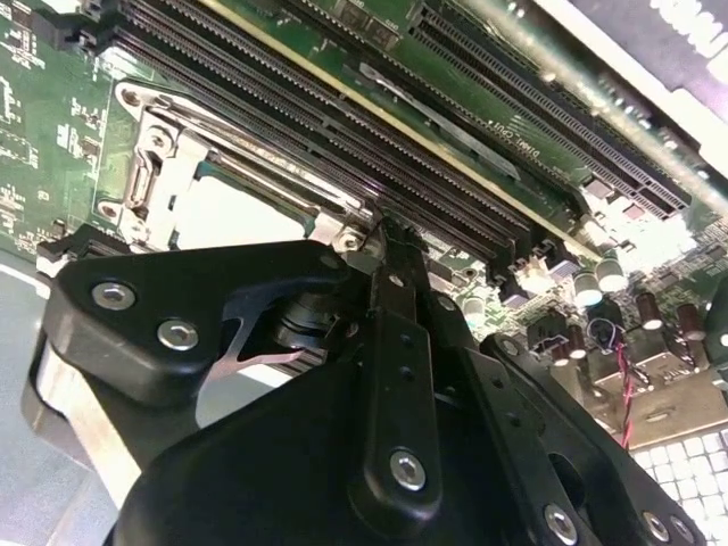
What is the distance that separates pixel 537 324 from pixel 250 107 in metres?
0.131

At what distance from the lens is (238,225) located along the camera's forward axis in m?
0.158

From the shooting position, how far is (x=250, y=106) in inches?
5.10

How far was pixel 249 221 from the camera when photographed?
15.5cm

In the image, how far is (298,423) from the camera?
2.73 inches

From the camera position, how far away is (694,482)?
14.7 cm

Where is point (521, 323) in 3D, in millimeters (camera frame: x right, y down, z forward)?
(64, 21, 181)

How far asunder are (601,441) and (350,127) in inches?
3.94

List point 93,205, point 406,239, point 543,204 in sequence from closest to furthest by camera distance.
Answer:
1. point 543,204
2. point 406,239
3. point 93,205

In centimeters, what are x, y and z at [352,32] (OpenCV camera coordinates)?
(-0.2, -6.0, 11.2)

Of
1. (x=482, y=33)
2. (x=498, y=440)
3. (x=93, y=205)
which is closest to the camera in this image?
(x=498, y=440)

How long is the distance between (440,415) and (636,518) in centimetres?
3.6

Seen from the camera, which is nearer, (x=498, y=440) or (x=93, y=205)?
(x=498, y=440)

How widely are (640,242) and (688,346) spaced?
0.160 ft

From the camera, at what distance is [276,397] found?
7.2 centimetres

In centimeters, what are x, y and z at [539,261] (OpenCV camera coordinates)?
(5.6, -0.3, 14.1)

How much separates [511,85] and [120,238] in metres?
0.160

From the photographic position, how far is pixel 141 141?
141 mm

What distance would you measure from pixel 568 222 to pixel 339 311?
0.221 ft

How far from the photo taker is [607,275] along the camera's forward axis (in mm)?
146

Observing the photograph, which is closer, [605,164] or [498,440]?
[498,440]

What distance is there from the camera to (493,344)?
115 mm

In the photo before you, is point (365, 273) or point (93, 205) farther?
point (93, 205)
